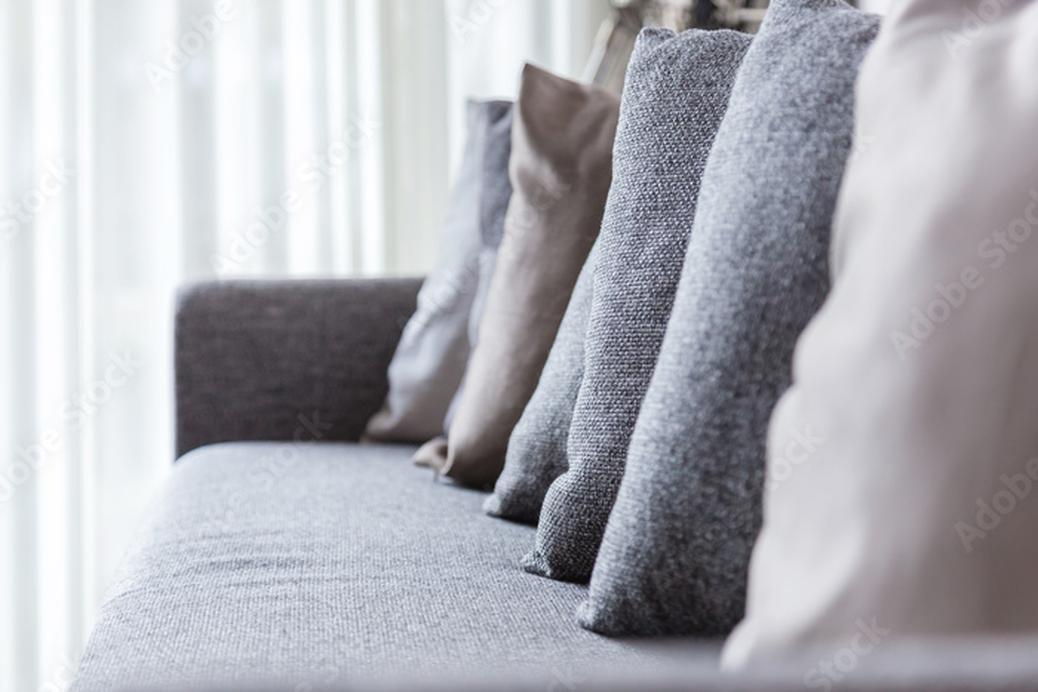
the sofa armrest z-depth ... 2.1 meters
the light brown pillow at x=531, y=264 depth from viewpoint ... 1.6 meters
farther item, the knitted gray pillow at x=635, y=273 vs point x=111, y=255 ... Point x=111, y=255
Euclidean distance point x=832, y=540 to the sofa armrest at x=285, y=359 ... 1.2 meters
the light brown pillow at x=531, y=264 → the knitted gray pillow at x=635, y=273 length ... 0.4 meters
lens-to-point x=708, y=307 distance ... 1.0 meters
